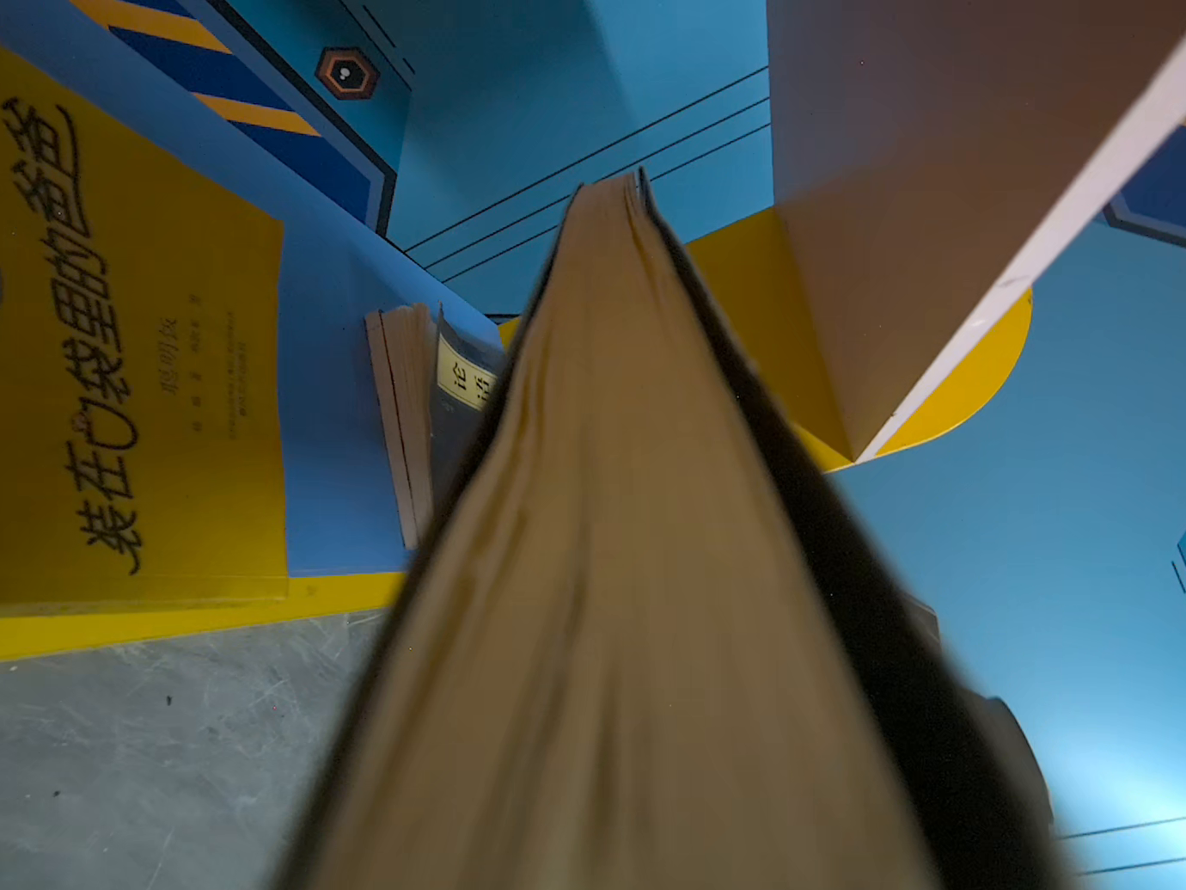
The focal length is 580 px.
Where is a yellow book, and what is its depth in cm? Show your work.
Location: (57, 449)
Opposite edges: (55, 82), (55, 611)
Size in the image = 611 − 82 = 529 px
Actual size ≈ 14.4 cm
Distance from the camera = focal length × actual size ÷ size in the image = 580 × 14.4 ÷ 529 = 15.8 cm
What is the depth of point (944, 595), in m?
0.72
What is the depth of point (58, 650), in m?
0.27
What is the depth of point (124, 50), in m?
0.22
